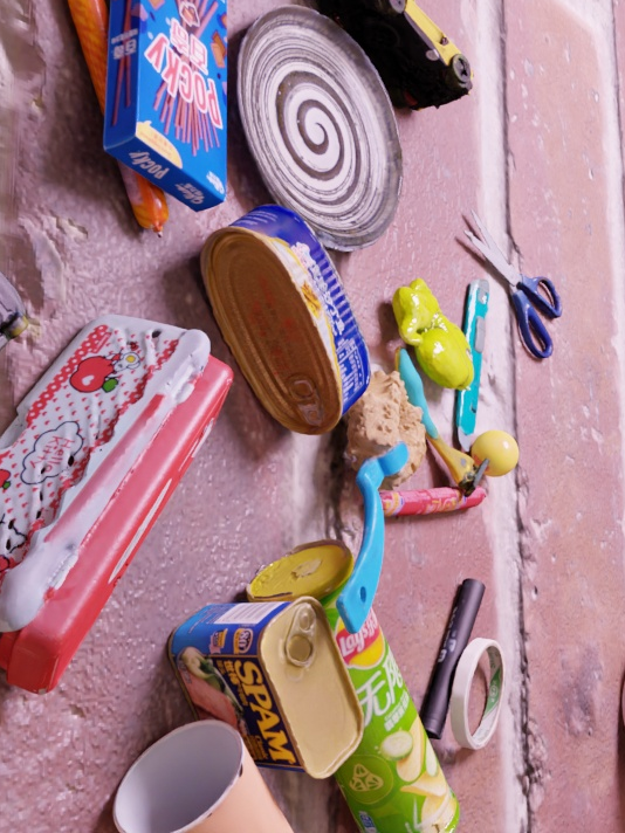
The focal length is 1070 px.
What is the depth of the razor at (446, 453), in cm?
85.2
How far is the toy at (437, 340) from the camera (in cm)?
86.2
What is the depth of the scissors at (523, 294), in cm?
99.9
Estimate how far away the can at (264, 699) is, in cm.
63.8
